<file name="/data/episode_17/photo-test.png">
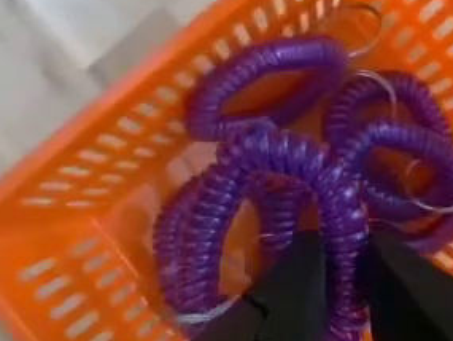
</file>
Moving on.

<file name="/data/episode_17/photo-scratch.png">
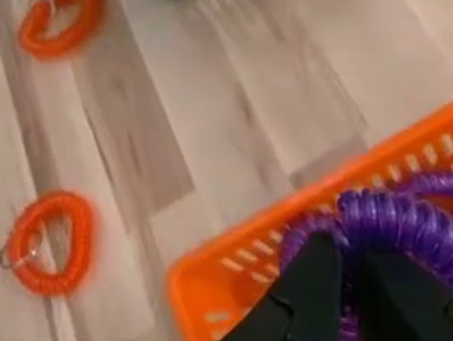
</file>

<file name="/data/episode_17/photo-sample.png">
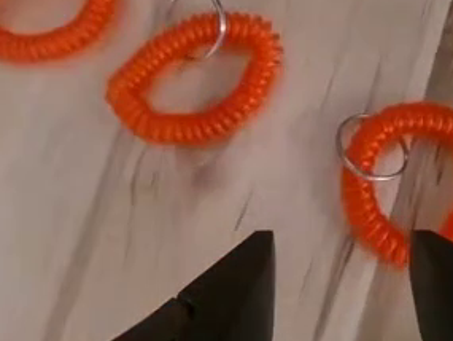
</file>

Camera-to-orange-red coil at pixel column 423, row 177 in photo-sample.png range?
163 millimetres
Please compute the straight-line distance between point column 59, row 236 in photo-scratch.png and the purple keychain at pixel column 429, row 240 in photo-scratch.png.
233 millimetres
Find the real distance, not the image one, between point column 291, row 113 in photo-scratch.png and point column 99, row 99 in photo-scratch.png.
118 millimetres
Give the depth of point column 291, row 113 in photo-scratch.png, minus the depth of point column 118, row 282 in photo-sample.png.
78 millimetres
